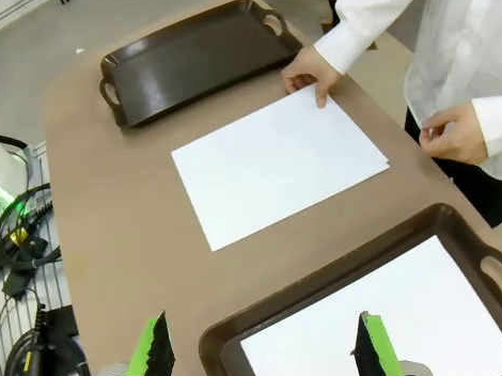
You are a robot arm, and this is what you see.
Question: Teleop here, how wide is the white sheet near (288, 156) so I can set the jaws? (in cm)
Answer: 29.7

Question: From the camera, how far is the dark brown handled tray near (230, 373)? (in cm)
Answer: 44.7

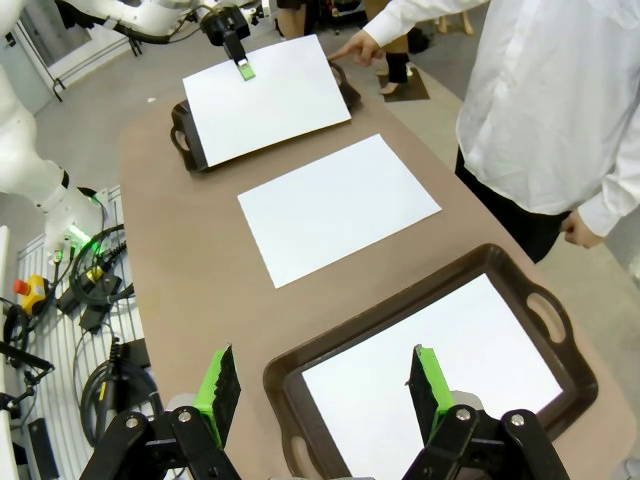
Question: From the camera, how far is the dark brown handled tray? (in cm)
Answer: 44.7

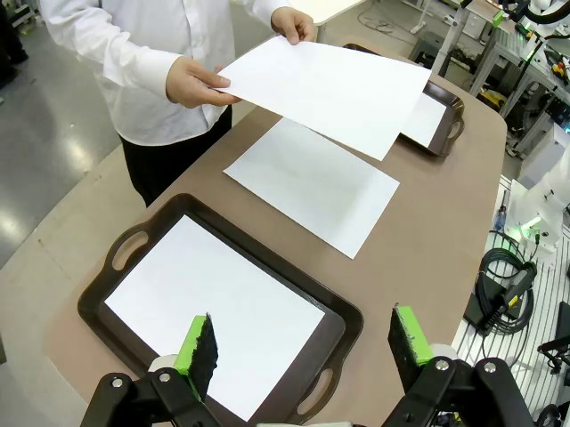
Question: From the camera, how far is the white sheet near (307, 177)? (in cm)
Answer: 63.1

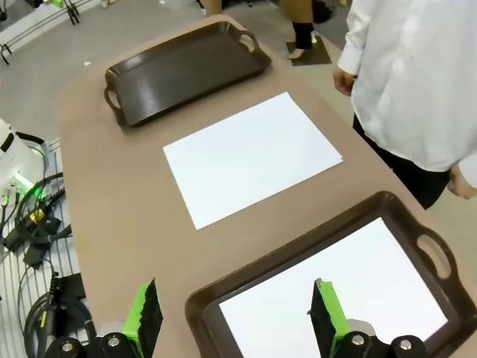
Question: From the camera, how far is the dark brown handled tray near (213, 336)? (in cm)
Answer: 44.0

